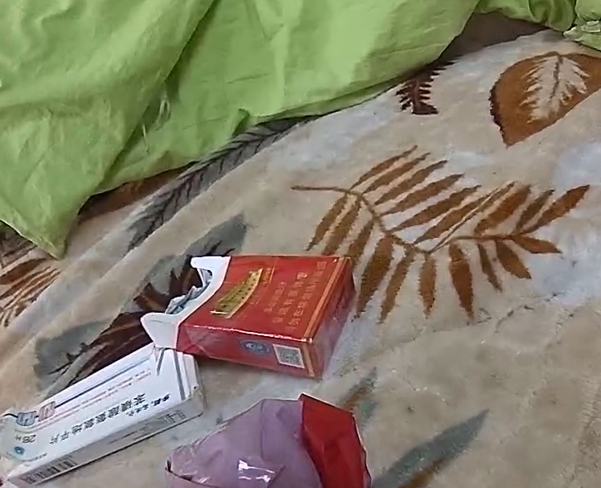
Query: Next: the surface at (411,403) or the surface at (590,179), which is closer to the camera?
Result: Closer: the surface at (411,403)
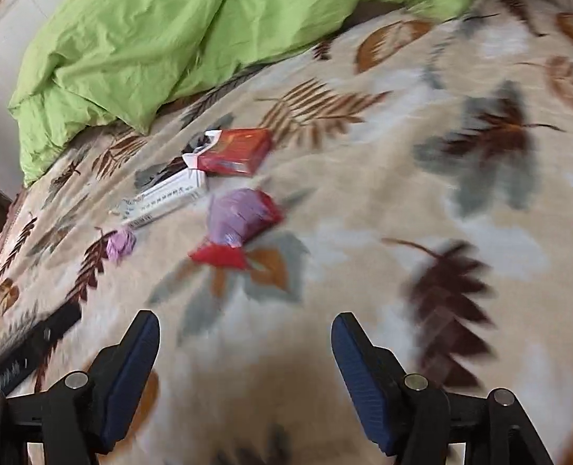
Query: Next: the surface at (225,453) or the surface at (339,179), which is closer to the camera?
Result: Closer: the surface at (225,453)
